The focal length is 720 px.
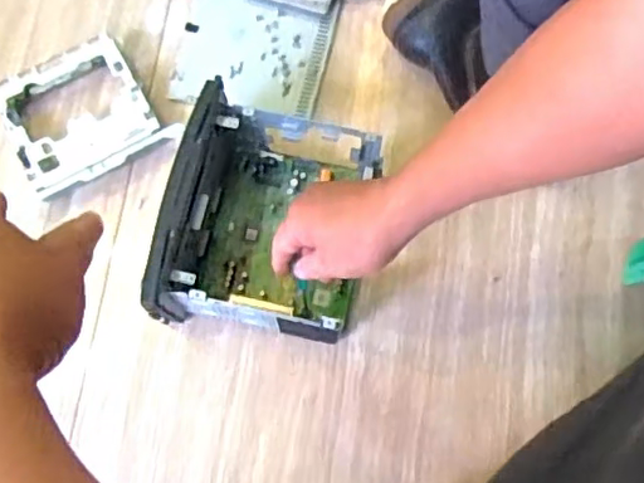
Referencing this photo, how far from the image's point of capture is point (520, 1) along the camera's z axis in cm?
50.5

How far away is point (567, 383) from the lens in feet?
2.325

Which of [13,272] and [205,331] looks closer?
[13,272]

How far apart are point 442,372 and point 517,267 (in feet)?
0.433

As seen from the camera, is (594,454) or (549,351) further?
(549,351)

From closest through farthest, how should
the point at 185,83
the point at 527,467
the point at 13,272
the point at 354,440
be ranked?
the point at 13,272 < the point at 527,467 < the point at 354,440 < the point at 185,83

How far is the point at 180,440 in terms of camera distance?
2.261 ft

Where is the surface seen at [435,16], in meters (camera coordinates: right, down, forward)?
(0.114, -0.224, 0.710)

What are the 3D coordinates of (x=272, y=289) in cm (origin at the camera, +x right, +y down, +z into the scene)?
(-4.8, 4.7, 69.9)

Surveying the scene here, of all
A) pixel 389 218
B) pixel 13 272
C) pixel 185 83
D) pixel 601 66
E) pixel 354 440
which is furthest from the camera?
pixel 185 83

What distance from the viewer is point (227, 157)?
2.298 ft

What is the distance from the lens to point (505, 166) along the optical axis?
418 mm

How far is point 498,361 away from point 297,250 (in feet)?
0.862

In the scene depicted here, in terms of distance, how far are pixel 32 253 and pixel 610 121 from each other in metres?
0.280

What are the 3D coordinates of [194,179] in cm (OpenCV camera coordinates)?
(-10.9, -5.3, 62.2)

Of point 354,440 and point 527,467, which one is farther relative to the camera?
point 354,440

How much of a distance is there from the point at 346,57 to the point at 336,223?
13.11 inches

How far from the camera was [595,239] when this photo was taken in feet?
2.343

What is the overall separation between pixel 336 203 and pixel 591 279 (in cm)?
33.6

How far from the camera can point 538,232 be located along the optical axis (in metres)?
0.719

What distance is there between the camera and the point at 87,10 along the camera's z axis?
2.589 ft

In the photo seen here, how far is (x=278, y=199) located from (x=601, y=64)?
16.27 inches

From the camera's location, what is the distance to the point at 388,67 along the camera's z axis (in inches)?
30.72
